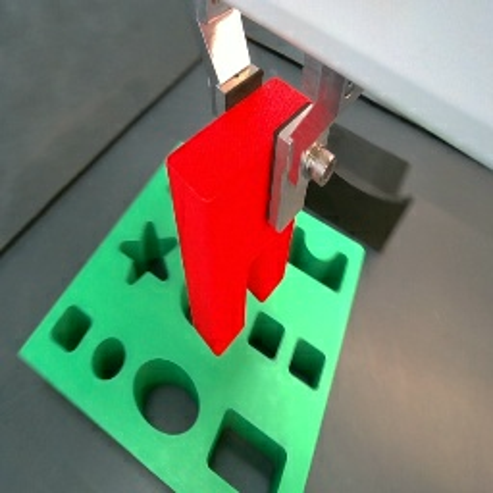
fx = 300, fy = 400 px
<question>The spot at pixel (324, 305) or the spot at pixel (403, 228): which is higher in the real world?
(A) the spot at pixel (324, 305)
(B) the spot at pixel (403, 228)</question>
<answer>A</answer>
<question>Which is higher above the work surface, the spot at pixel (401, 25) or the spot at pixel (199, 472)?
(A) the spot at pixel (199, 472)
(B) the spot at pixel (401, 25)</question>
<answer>B</answer>
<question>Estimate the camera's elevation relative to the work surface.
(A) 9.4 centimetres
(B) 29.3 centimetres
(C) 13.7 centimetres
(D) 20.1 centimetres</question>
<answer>B</answer>
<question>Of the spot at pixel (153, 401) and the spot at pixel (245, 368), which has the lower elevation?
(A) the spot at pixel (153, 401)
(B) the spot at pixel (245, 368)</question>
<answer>A</answer>
